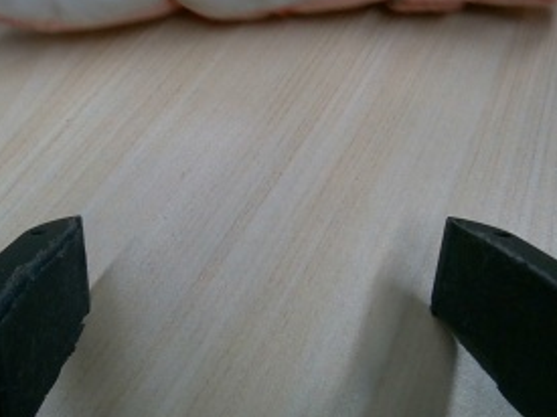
Q1. Need depth of the point at (523,31) from the camera.
A1. about 16.0 centimetres

Q2. Going by depth from the camera, is the point at (400,318) the nearer one relative to the point at (523,359)? (Y/N)
A2. N

Q3. From this vantage point, how far off is the point at (462,96)?
A3. about 14.3 centimetres

Q4. How far does the camera sit from the point at (511,104)?
A4. about 14.3 centimetres

